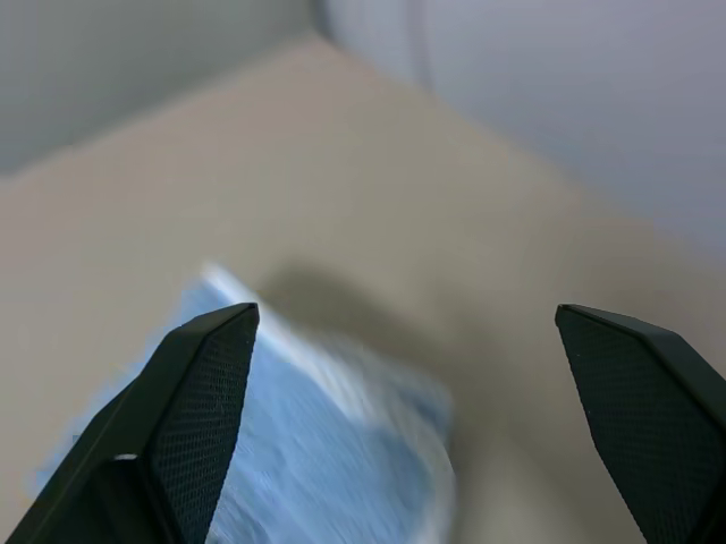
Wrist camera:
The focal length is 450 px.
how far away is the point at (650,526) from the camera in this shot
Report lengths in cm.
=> 7.0
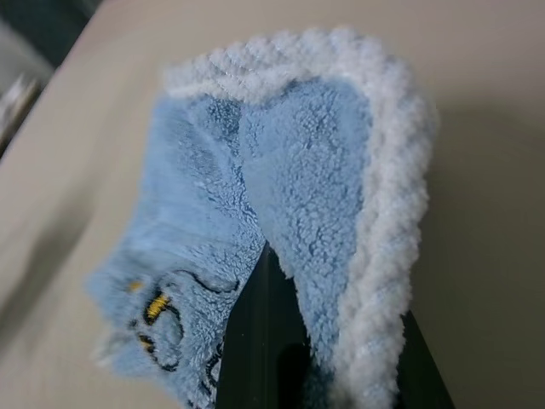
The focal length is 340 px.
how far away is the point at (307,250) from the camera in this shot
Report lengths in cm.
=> 6.3
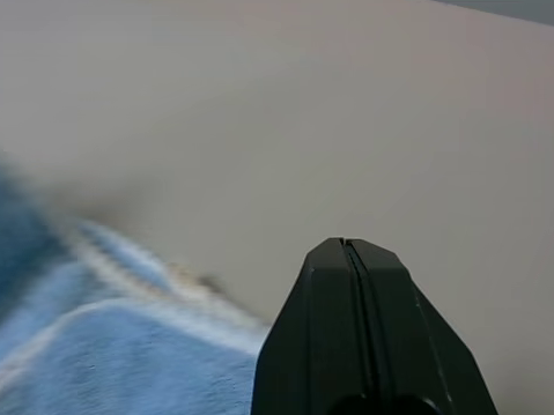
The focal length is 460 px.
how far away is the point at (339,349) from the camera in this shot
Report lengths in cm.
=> 6.2
